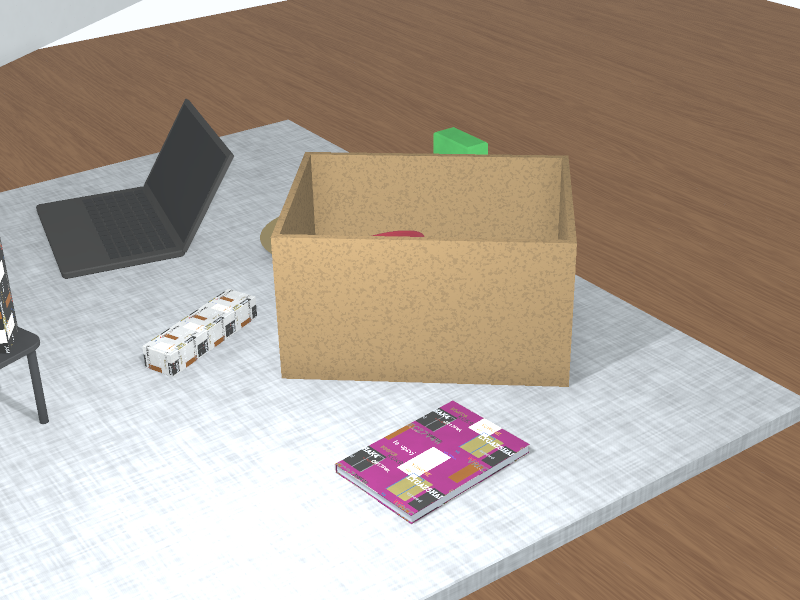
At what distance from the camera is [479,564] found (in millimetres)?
1366

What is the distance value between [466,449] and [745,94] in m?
4.04

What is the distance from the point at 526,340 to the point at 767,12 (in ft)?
16.89

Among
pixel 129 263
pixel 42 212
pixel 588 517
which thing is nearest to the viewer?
pixel 588 517

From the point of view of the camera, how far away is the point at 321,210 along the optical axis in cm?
190.4

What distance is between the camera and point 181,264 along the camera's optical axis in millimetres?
2030

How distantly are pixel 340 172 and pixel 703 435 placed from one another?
2.219 feet

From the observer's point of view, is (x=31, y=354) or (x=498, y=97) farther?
(x=498, y=97)

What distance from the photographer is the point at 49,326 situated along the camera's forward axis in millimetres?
1856

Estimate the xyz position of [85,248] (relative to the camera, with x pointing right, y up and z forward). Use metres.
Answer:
(-0.531, 0.087, 2.063)

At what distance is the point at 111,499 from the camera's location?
4.860 ft

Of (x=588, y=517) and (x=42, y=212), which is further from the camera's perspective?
(x=42, y=212)

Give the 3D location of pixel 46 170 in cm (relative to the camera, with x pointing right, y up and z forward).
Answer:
(-132.8, 48.7, 458.8)

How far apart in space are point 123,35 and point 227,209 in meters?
4.20

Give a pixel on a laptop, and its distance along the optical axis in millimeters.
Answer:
[143,210], 2194 millimeters

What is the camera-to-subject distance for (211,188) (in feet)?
6.65

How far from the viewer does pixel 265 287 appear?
6.408 ft

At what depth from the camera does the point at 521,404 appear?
1.65m
